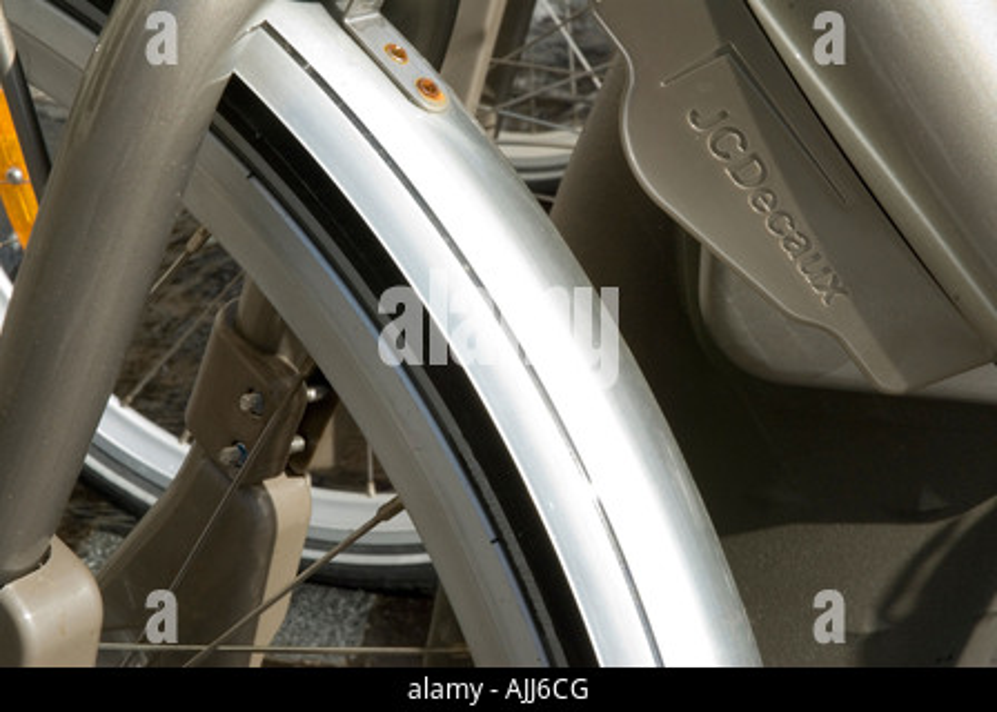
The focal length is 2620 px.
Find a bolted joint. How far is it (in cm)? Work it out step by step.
Location: (245, 403)
Edges: (225, 308), (261, 479)
Apparent size = sqrt((261 - 225)^2 + (479 - 308)^2) = 175 px
Physical size: about 7.6 cm
Distance from the camera = focal length * physical size / apparent size = 2620 * 7.6 / 175 = 113.8 cm
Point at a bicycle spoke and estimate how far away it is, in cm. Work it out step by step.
Location: (303, 575)
Edges: (185, 666), (399, 501)
Apparent size = sqrt((399 - 185)^2 + (666 - 501)^2) = 270 px
Physical size: about 10.4 cm
Distance from the camera = focal length * physical size / apparent size = 2620 * 10.4 / 270 = 100.9 cm
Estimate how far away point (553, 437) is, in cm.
84.7
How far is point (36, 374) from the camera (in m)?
0.85
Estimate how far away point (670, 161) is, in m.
0.88
